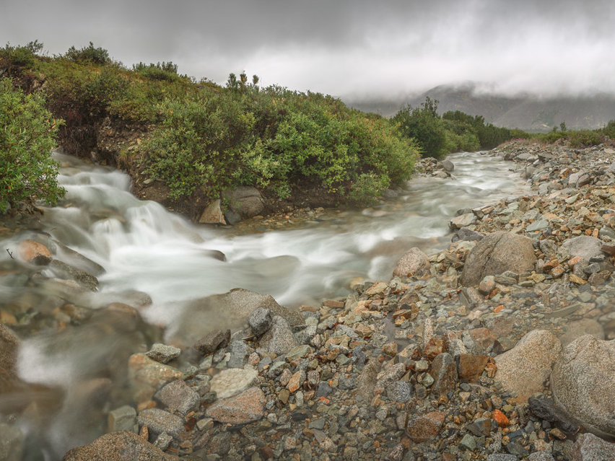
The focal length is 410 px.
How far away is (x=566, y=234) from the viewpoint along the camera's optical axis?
22.9 feet

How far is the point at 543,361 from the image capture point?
3.83 metres

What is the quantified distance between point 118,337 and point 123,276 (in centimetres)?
232

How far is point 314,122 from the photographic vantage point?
1185cm

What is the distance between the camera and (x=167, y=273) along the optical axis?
7.91 metres

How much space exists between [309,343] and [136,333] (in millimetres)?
2381

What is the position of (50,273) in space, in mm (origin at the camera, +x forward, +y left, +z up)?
(6110, 3858, -649)

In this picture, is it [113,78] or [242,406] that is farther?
[113,78]

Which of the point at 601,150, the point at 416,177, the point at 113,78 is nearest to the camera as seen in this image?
the point at 113,78

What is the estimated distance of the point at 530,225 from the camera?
799 centimetres

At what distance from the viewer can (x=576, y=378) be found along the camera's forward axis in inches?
133

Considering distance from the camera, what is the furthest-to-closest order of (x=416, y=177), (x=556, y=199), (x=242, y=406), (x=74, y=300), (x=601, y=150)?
1. (x=601, y=150)
2. (x=416, y=177)
3. (x=556, y=199)
4. (x=74, y=300)
5. (x=242, y=406)

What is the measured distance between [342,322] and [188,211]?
6693mm

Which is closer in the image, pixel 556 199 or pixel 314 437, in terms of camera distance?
pixel 314 437

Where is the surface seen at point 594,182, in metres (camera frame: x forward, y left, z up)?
(11.43, -8.00, 1.33)

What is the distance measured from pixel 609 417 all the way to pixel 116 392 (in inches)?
181

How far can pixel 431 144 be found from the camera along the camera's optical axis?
2378 centimetres

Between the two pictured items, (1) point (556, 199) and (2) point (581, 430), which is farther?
(1) point (556, 199)

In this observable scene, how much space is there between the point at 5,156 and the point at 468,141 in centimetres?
3340

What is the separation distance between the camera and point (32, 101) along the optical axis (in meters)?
8.36

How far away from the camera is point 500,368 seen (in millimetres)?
3913

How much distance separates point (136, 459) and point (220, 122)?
8.98m

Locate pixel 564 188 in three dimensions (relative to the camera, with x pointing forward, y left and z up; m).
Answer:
(11.81, -7.39, 1.21)
